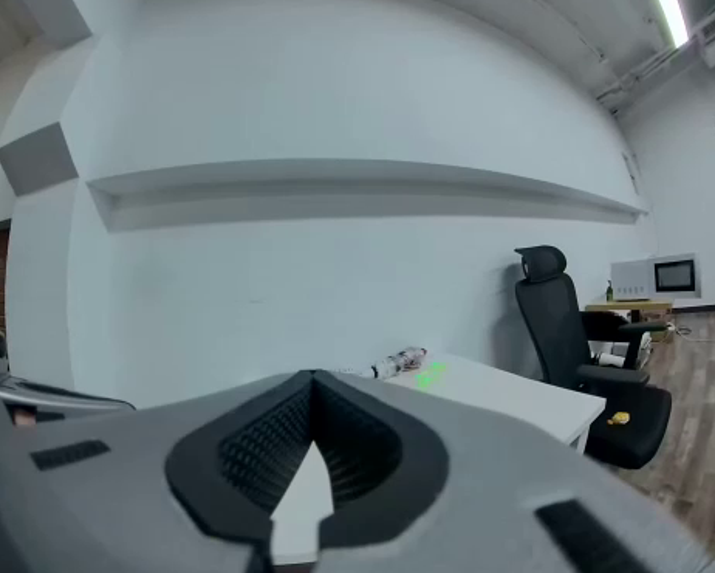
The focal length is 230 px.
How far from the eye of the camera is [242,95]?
0.61m

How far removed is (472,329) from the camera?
105.1cm

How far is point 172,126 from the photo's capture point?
0.53 m

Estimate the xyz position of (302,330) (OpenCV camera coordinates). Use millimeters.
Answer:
(-190, 159, 807)

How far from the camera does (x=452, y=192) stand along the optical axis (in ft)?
3.50

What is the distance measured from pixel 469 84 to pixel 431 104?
0.43 m

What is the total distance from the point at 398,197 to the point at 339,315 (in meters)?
0.55

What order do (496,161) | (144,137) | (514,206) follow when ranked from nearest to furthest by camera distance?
(144,137), (496,161), (514,206)

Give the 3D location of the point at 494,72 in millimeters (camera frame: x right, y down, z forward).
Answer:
(987, -1349, 1109)

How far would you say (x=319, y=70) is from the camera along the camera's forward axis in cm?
71.1

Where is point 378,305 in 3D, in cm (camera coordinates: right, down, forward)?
(8.0, 7.4, 90.5)

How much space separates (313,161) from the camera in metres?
0.71

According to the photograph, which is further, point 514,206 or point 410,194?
point 514,206

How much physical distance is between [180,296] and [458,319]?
3.673 ft

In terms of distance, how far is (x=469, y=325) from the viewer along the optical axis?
104.6 centimetres

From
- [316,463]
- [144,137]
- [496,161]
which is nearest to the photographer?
[316,463]

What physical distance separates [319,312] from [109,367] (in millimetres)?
839

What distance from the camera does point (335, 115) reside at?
2.353 ft

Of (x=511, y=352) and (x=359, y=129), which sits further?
(x=511, y=352)

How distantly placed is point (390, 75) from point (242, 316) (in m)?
1.20

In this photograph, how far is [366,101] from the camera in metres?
0.76

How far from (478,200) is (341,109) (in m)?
0.81
